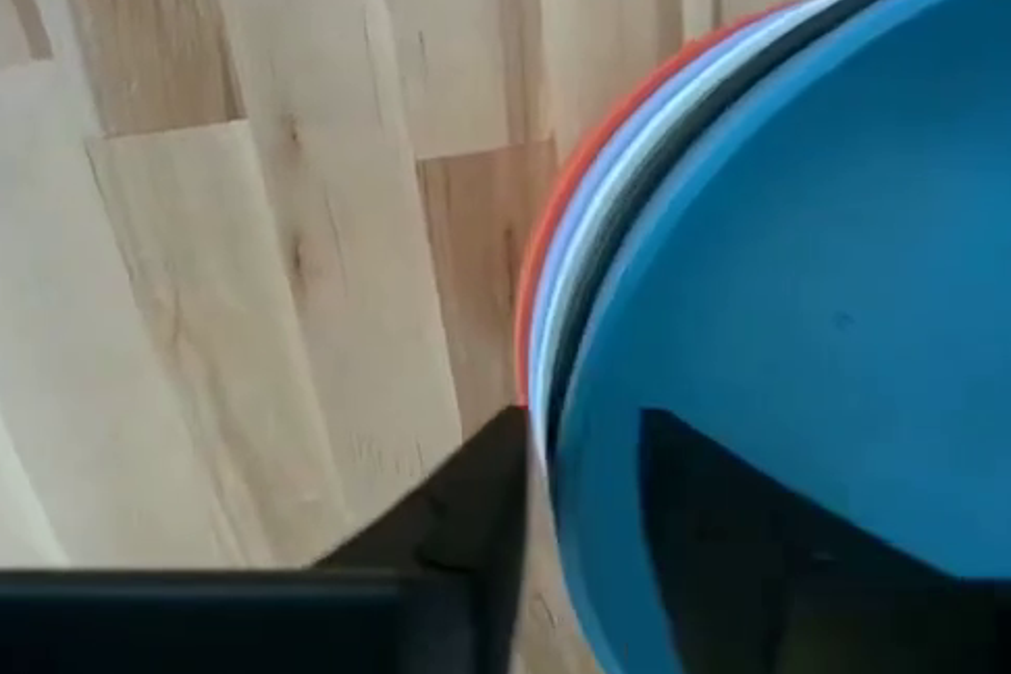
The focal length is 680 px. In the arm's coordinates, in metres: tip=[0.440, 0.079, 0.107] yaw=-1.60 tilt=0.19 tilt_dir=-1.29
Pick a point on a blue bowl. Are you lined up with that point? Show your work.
Blue bowl: pixel (895, 304)
Spot straight below the gripper: (499, 280)
Error right in the picture ≈ 0.070 m
Error up in the picture ≈ 0.014 m (measured in the arm's xy plane; from this camera angle, the point appears below the landing spot)
Picture right, in the arm's axes = (cos(yaw), sin(yaw)) = (cos(-1.60), sin(-1.60)) = (-0.029, -1.000)
Picture up, in the arm's axes = (-sin(yaw), cos(yaw)) = (1.000, -0.029)
Move = error right × picture right + error up × picture up = 0.070 × (-0.029, -1.000) + 0.014 × (1.000, -0.029) = (0.012, -0.070) m
Goal = tip + move = (0.440, 0.079) + (0.012, -0.070) = (0.452, 0.009) m
Distance to move = √(0.012² + (-0.070)²) = 0.071 m
Lined up (within 0.02 m)? 0.071 ≥ 0.02, so no
